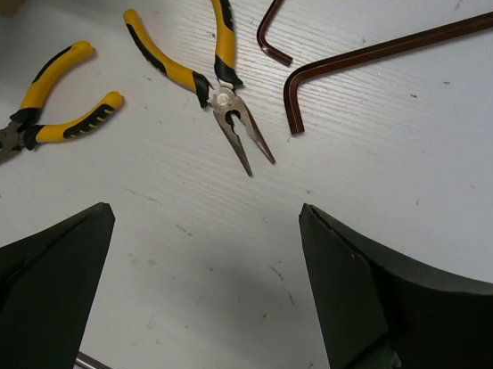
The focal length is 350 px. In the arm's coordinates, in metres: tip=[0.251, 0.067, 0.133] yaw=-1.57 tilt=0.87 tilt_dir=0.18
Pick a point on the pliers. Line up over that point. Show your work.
Pliers: at (225, 102)
Spot straight below the gripper: (245, 188)
Offset right in the image ≈ -0.014 m
Offset up in the image ≈ 0.065 m
Image right, in the arm's axes = (cos(yaw), sin(yaw)) = (cos(-1.57), sin(-1.57)) = (0.001, -1.000)
Image up, in the arm's axes = (-sin(yaw), cos(yaw)) = (1.000, 0.001)
Move = offset right * image right + offset up * image up = -0.014 * (0.001, -1.000) + 0.065 * (1.000, 0.001) = (0.065, 0.014) m
Target = tip + move = (0.251, 0.067) + (0.065, 0.014) = (0.316, 0.081) m
Length of the move = sqrt(0.065^2 + 0.014^2) = 0.066 m
Lined up before the move (within 0.02 m)? 0.066 >= 0.02, so no
